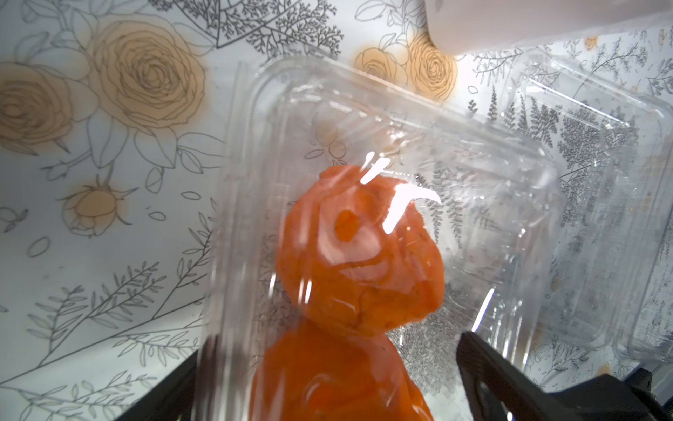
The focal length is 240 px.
In centimeters, what is the displacement from the camera's optical center to the lid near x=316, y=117? Use the axes x forward, y right, z down.
=> [12.3, -1.2, -4.4]
